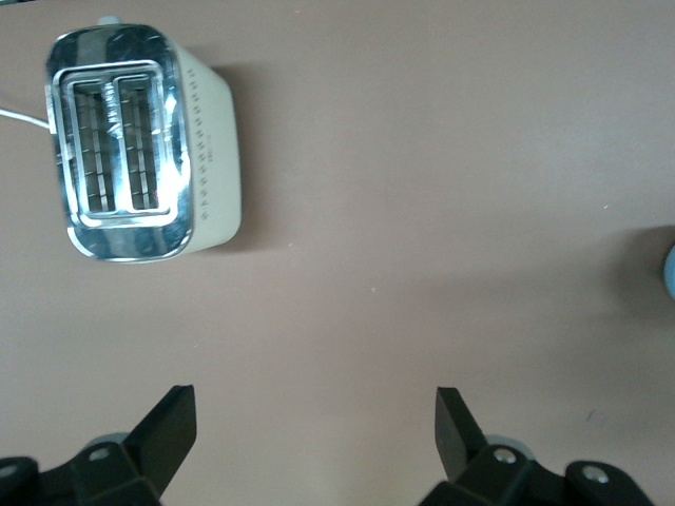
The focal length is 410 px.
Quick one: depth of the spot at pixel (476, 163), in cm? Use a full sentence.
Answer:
The spot at pixel (476, 163) is at a depth of 56.7 cm.
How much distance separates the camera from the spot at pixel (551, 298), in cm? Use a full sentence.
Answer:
The z-distance from the camera to the spot at pixel (551, 298) is 58.1 cm.
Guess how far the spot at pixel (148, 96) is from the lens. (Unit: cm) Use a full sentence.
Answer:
The depth of the spot at pixel (148, 96) is 44.0 cm.
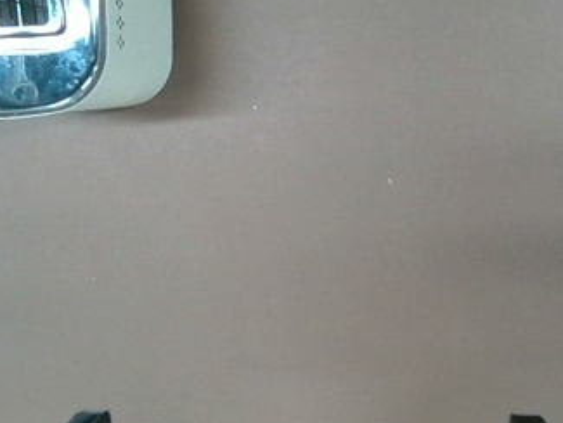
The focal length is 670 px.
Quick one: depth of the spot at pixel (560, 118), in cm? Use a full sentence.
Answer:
The spot at pixel (560, 118) is at a depth of 57.6 cm.
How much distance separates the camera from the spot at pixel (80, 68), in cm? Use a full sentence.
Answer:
The z-distance from the camera to the spot at pixel (80, 68) is 45.4 cm.
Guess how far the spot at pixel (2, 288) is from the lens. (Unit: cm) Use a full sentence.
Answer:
The depth of the spot at pixel (2, 288) is 67.8 cm.
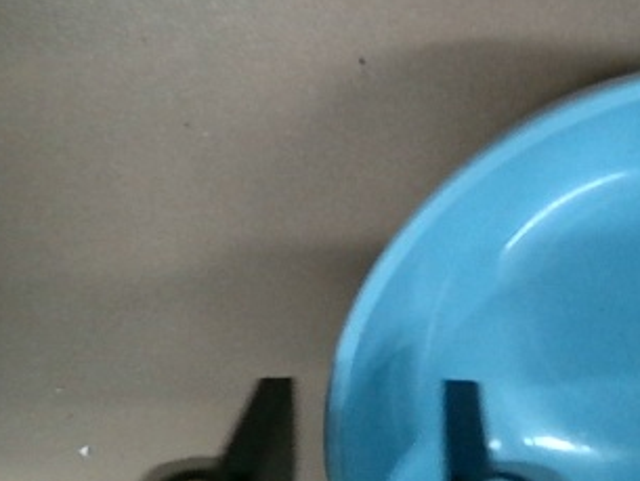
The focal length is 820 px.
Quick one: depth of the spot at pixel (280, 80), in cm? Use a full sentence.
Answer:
The spot at pixel (280, 80) is at a depth of 16.8 cm.
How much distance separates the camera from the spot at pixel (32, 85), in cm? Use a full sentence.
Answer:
The z-distance from the camera to the spot at pixel (32, 85) is 17.6 cm.
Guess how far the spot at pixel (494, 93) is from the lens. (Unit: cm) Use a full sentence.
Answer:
The depth of the spot at pixel (494, 93) is 16.3 cm.
